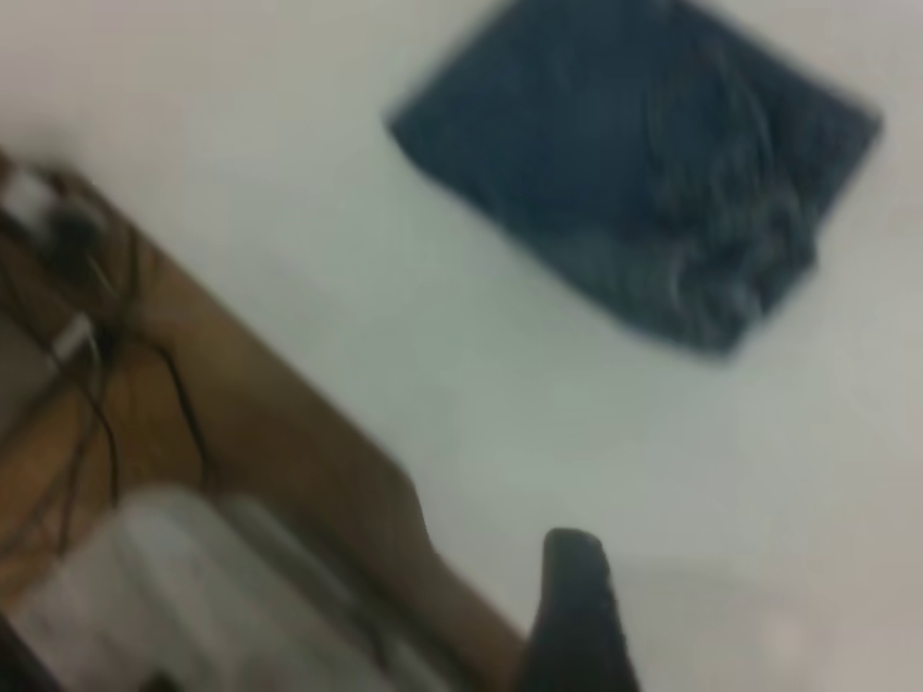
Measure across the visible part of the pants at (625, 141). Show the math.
Physical size ≈ 25.0 cm
Edge pixels: (466, 46), (816, 256)
Size in the image = √((816 − 466)² + (256 − 46)²) = 408 px
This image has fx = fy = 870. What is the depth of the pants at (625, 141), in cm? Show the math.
Depth = focal length × physical size / size in the image = 870 × 25.0 / 408 = 53.3 cm
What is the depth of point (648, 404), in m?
0.509
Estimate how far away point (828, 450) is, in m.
0.492
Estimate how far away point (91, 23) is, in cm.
61.2
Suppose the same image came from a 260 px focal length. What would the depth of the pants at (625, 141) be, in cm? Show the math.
Depth = focal length × physical size / size in the image = 260 × 25.0 / 408 = 15.9 cm
